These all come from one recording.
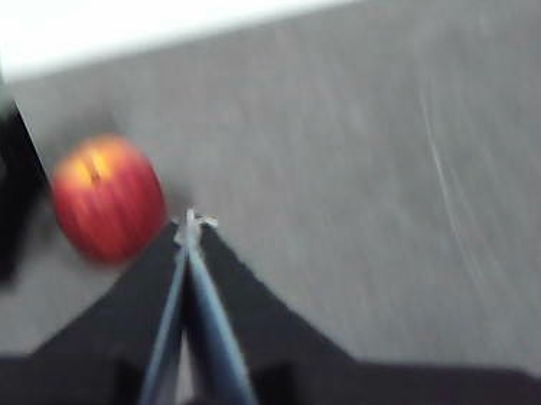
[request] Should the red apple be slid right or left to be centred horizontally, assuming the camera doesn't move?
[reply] Right
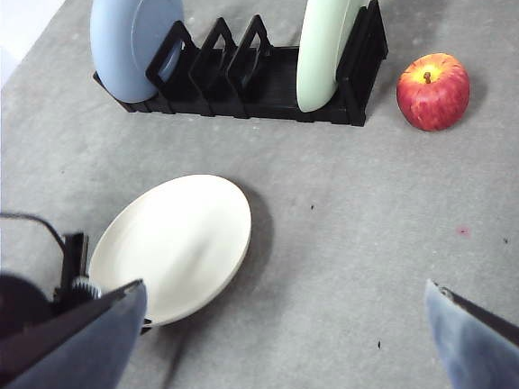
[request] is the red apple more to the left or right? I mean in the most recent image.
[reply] Right
